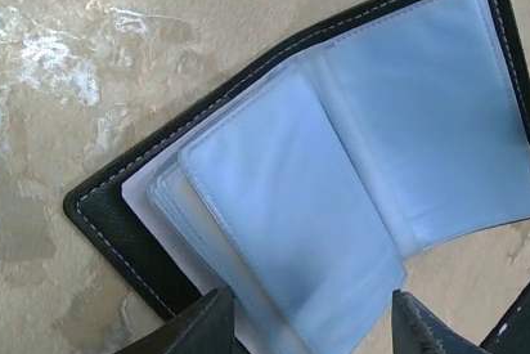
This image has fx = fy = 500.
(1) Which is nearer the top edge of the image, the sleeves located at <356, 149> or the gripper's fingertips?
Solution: The sleeves located at <356, 149>.
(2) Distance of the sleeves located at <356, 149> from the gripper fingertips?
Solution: About 5.4 cm.
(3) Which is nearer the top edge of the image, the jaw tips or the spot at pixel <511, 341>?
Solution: The jaw tips.
